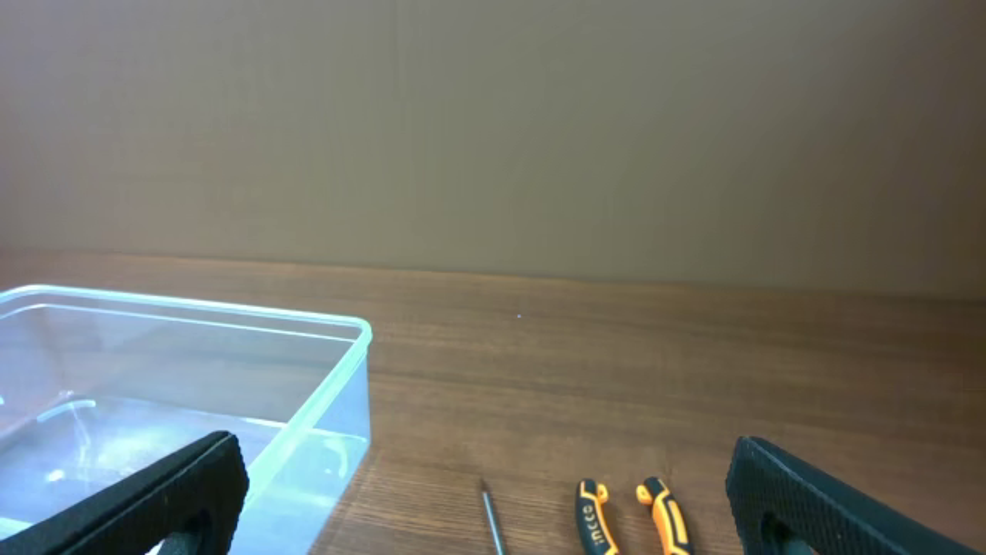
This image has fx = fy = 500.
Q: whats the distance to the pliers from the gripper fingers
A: 0.252 metres
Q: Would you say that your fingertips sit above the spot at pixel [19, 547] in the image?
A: yes
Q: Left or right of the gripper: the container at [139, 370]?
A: left
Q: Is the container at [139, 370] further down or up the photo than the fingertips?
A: up
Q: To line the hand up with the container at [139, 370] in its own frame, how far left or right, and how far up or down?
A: left: 0.282 metres, down: 0.163 metres
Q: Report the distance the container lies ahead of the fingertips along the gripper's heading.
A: 0.256 metres
